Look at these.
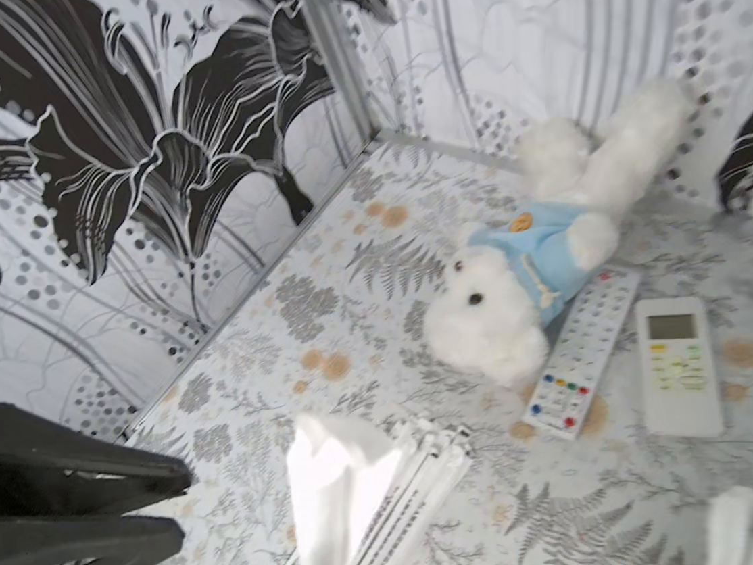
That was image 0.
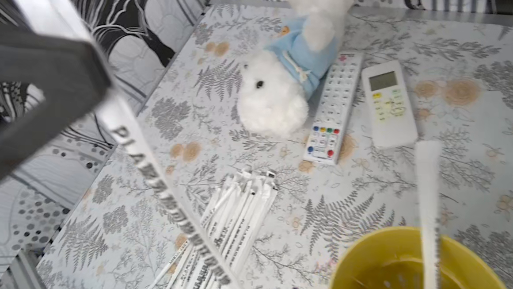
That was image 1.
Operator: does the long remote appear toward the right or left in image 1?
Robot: right
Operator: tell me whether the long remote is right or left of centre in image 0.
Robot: right
